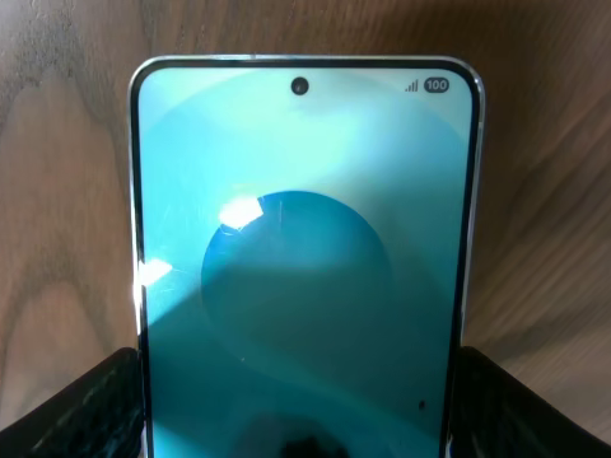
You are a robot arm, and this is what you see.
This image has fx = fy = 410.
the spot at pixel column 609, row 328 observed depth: 28.5 centimetres
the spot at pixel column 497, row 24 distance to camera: 16.6 centimetres
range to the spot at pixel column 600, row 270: 25.2 centimetres
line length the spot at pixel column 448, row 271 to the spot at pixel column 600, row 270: 22.4 centimetres
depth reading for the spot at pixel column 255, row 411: 9.1 centimetres
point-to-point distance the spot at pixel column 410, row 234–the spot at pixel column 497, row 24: 13.0 centimetres
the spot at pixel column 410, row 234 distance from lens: 8.2 centimetres
